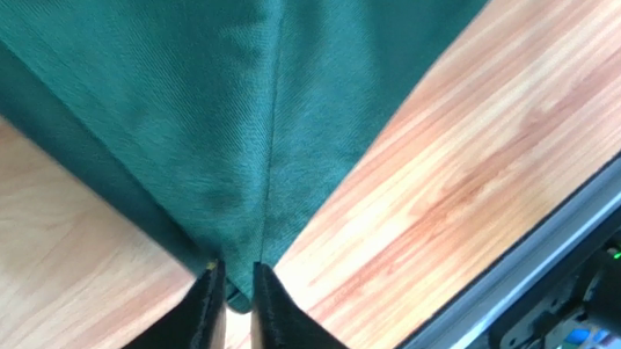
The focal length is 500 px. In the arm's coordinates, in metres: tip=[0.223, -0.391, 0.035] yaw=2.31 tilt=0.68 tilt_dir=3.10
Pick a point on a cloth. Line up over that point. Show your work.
Cloth: pixel (204, 57)
Going straight down, the gripper lands at: (209, 247)
Error right in the picture: about 0.000 m
Error up in the picture: about 0.059 m
Picture right, in the arm's axes = (cos(yaw), sin(yaw)) = (cos(2.31), sin(2.31)) = (-0.674, 0.739)
Picture up, in the arm's axes = (-sin(yaw), cos(yaw)) = (-0.739, -0.674)
Move = error right * picture right + error up * picture up = 0.000 * (-0.674, 0.739) + 0.059 * (-0.739, -0.674) = (-0.044, -0.040) m
Target = tip + move = (0.223, -0.391) + (-0.044, -0.040) = (0.179, -0.431) m
Distance to move = sqrt((-0.044)^2 + (-0.040)^2) = 0.059 m
Lined up before moving (within 0.02 m)? 0.059 >= 0.02, so no
